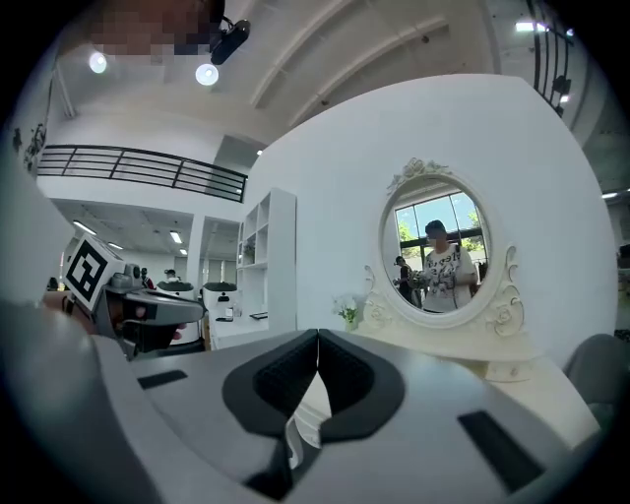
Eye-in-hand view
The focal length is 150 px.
When the surface at (405, 191) and the surface at (312, 151) are compared by camera distance, the farther is the surface at (312, 151).
The Euclidean distance from the surface at (306, 242) to the surface at (386, 321) measures 79.1 cm.
The surface at (386, 321) appears at a camera distance of 60.4 cm.
Relative to the camera, the surface at (308, 268) sits at a depth of 111.1 cm.
In camera coordinates, the surface at (338, 188) has a depth of 95.7 cm.
